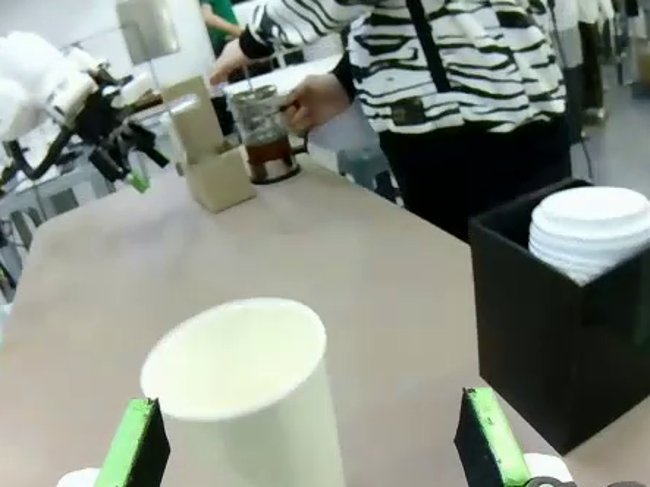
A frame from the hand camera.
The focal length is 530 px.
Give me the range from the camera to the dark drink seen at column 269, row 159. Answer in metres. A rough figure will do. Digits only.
0.98
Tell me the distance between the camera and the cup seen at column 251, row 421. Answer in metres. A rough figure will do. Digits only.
0.21
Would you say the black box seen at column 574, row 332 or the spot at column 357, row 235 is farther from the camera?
spot at column 357, row 235
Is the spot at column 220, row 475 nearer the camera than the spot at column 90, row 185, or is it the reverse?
spot at column 220, row 475
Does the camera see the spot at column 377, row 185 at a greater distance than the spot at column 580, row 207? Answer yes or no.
yes
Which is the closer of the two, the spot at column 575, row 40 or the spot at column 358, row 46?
spot at column 358, row 46
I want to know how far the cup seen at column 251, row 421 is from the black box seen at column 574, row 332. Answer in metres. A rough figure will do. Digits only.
0.19
